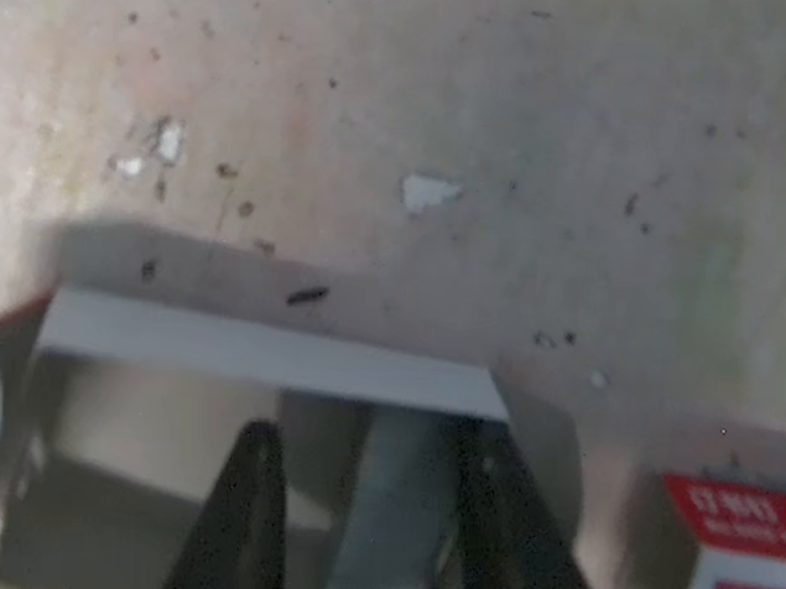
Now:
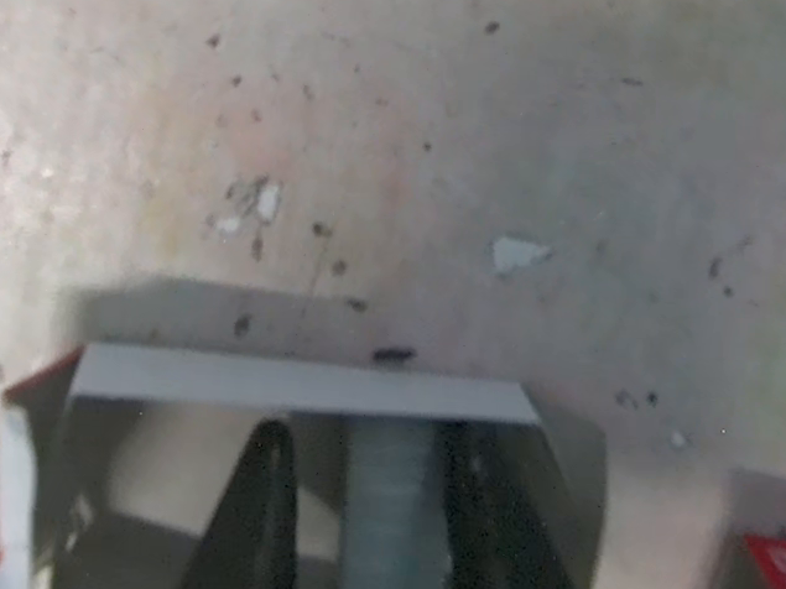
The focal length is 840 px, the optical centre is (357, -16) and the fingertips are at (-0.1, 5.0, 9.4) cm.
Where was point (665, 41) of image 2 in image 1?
out of view
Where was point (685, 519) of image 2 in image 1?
[604, 458]
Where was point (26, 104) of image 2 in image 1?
out of view
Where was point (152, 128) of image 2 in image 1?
[48, 68]
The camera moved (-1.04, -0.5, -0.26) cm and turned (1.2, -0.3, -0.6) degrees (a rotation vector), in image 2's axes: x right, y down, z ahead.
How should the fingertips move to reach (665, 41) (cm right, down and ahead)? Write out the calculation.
Match in image 1: out of view, so can't triangulate
Estimated depth ≈ 9.4 cm
Right of the camera = (x - centre x) * depth / focal length = (665 - 357) * 9.4 / 840 = 3.4 cm
Down from the camera = (y - centre y) * depth / focal length = (41 - (-16)) * 9.4 / 840 = 0.6 cm
Offset = (right, down, depth) - fingertips = (3.4, 0.6, 9.4) - (-0.1, 5.0, 9.4) = (3.5, -4.4, 0.0) cm
If I closed now, would that point be between the fingertips? no
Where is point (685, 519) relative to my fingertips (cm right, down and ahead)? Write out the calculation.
Match in image 1: (604, 458)
Lens distortion: small
Without the rotation = (604, 458) rotated by (-1.2, 0.3, 0.6) degrees = (607, 485)
Parallax in x = 607 - 685 = -78 px
Pixels from centre = 607 - 357 = 250 px
Depth = (focal length * move right - pixels from centre * move ahead) / parallax = (840 * (-1.04) - 250 * (-0.26)) / (-78) = (-873.6 - (-65)) / (-78) = -808.6 / (-78) = 10.4 cm
Right of the camera ≈ 4.0 cm
Down from the camera ≈ 6.2 cm
Offset = (right, down, depth) - fingertips = (4.0, 6.2, 10.4) - (-0.1, 5.0, 9.4) = (4.1, 1.2, 1.0) cm
If I closed now, would that point be between the fingertips? maybe
